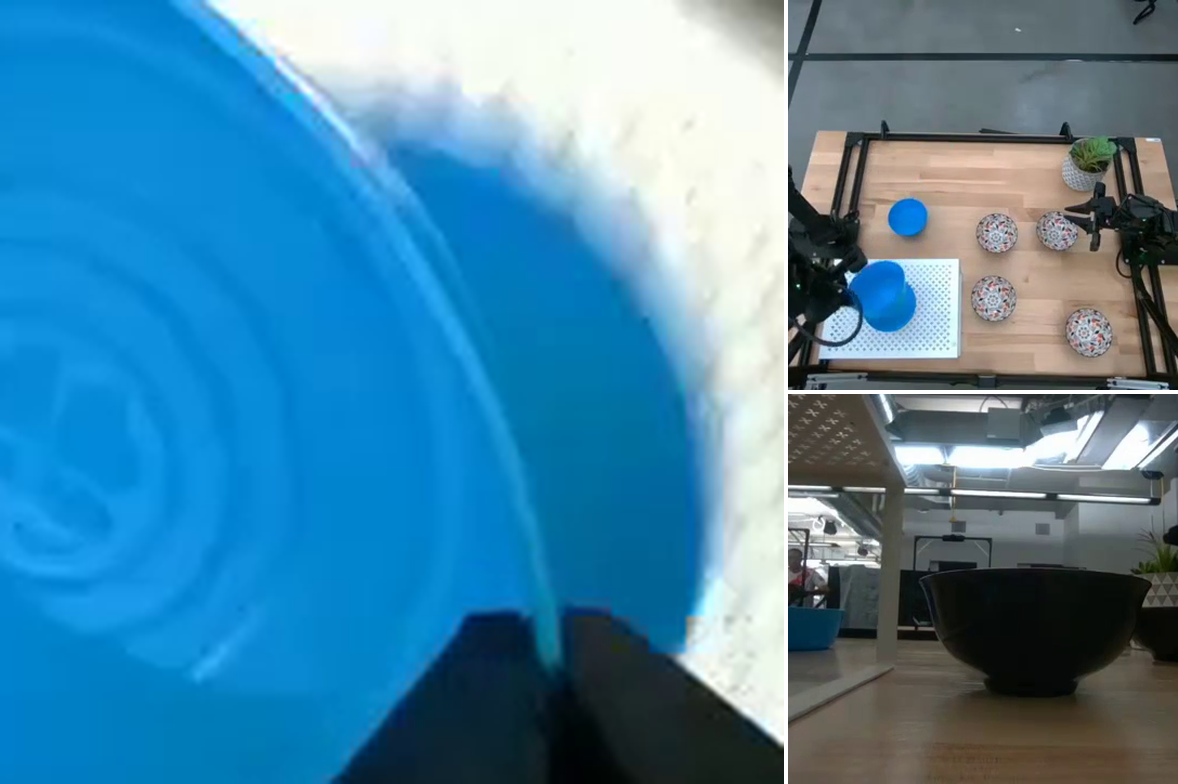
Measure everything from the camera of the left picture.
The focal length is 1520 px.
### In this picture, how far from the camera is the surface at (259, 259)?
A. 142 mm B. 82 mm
A

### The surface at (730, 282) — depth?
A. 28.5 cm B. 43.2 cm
A

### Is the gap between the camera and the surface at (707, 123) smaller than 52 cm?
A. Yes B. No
A

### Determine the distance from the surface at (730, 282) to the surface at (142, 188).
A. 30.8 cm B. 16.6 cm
B

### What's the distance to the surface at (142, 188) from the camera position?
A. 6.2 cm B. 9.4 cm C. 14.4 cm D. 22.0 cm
C

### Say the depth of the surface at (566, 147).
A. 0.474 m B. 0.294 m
B

